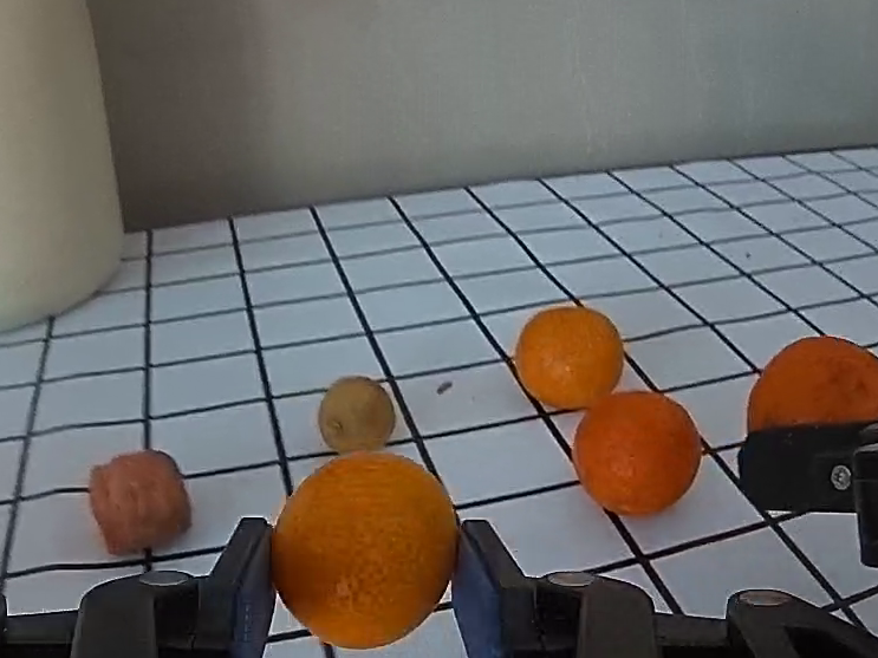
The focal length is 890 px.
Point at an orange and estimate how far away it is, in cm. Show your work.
Position in the image: (369, 533)
Opposite edges: (296, 618), (435, 479)
Apparent span = sqrt((435 - 296)**2 + (618 - 479)**2) = 197 px
Actual span ~ 3.2 cm
Distance = focal length * actual span / apparent span = 890 * 3.2 / 197 = 14.5 cm
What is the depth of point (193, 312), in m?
0.401
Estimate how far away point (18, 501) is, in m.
0.284
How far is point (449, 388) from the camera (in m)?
0.333
